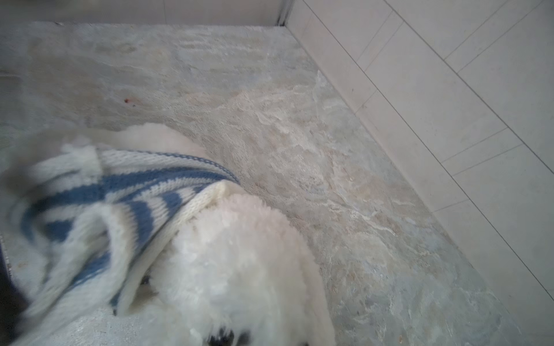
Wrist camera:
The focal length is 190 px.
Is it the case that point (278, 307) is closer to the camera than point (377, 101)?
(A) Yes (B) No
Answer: A
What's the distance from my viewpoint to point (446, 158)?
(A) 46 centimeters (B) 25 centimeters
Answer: A
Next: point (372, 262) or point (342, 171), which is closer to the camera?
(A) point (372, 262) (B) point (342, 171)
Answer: A
